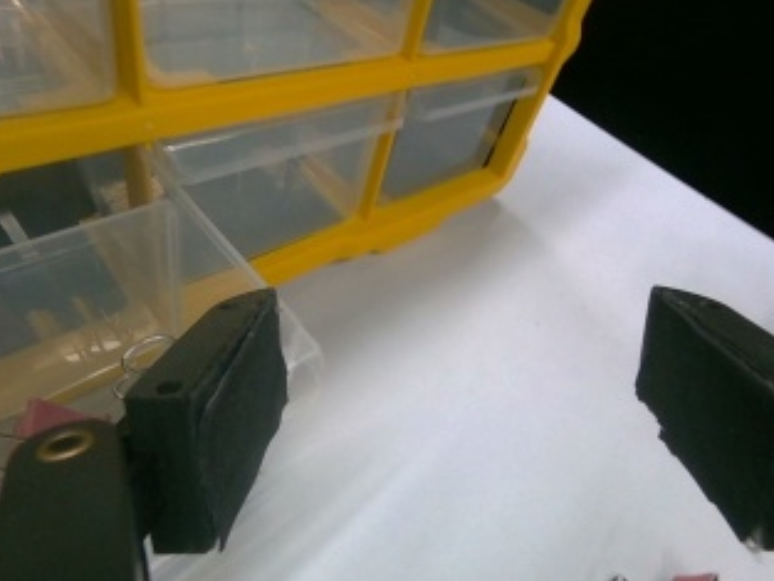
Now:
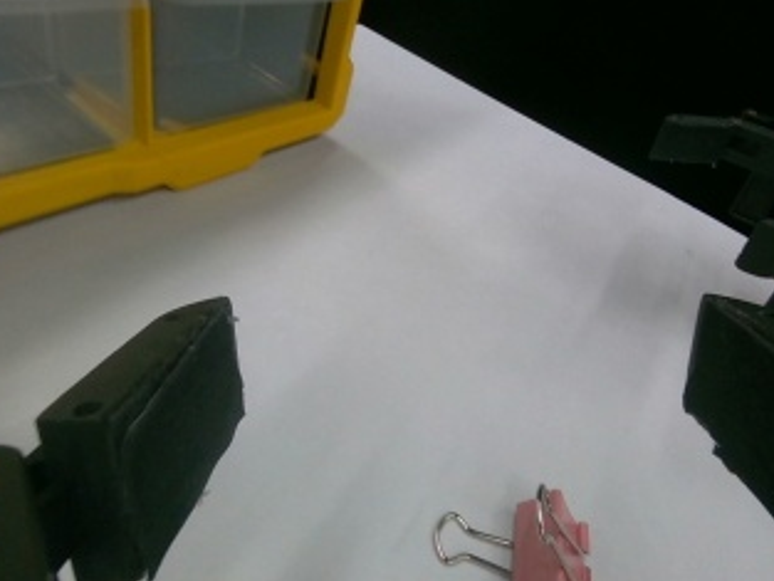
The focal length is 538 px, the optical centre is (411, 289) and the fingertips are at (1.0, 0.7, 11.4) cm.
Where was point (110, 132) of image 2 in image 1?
[342, 210]
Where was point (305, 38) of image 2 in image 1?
[489, 114]
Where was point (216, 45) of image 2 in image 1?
[429, 135]
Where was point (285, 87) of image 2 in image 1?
[468, 159]
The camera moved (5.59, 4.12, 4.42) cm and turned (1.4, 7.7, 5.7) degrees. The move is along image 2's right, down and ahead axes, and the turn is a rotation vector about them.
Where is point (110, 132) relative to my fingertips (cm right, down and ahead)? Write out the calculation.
Same point in image 1: (342, 210)
Lens distortion: small
With the camera's turn undone = (342, 210) rotated by (-1.4, -7.7, -5.7) degrees = (260, 232)
Parallax in x = 260 - 110 = 150 px
Pixels from centre = 260 - 411 = -151 px
Depth = (focal length × move right - pixels from centre × move ahead) / parallax = (538 × 5.59 - (-151) × 4.42) / 150 = (3007.42 - (-667.42)) / 150 = 3674.84 / 150 = 24.5 cm
Right of the camera ≈ -13.8 cm
Down from the camera ≈ -7.3 cm
Offset = (right, down, depth) - fingertips = (-13.8, -7.3, 24.5) - (1.0, 0.7, 11.4) = (-14.8, -8.0, 13.1) cm
Between the fingers? no
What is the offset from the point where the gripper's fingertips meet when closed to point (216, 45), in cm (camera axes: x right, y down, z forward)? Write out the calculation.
Same point in image 1: (429, 135)
Lens distortion: small
With the camera's turn undone = (429, 135) rotated by (-1.4, -7.7, -5.7) degrees = (342, 151)
Parallax in x = 342 - 216 = 126 px
Pixels from centre = 342 - 411 = -69 px
Depth = (focal length × move right - pixels from centre × move ahead) / parallax = (538 × 5.59 - (-69) × 4.42) / 126 = (3007.42 - (-304.98)) / 126 = 3312.4 / 126 = 26.3 cm
Right of the camera = (x - centre x) × depth / focal length = (216 - 411) × 26.3 / 538 = -9.5 cm
Down from the camera = (y - centre y) × depth / focal length = (45 - 289) × 26.3 / 538 = -11.9 cm
Offset = (right, down, depth) - fingertips = (-9.5, -11.9, 26.3) - (1.0, 0.7, 11.4) = (-10.5, -12.6, 14.9) cm
Between the fingers? no
